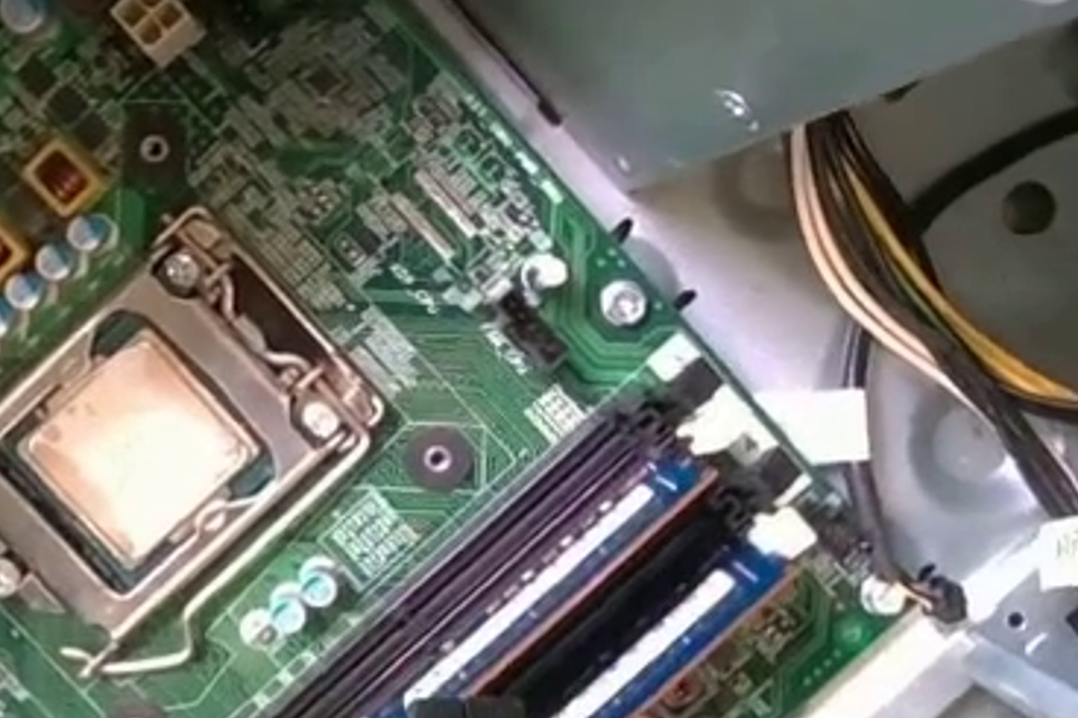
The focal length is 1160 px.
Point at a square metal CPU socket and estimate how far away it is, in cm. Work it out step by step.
Pixel: (188, 420)
Opposite edges: (34, 575), (297, 312)
Size in the image = √((297 − 34)² + (575 − 312)²) = 372 px
Actual size ≈ 6.7 cm
Distance from the camera = focal length × actual size ÷ size in the image = 1160 × 6.7 ÷ 372 = 20.9 cm
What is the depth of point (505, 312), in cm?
19.9
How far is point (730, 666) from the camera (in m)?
0.214
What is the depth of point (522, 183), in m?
0.207
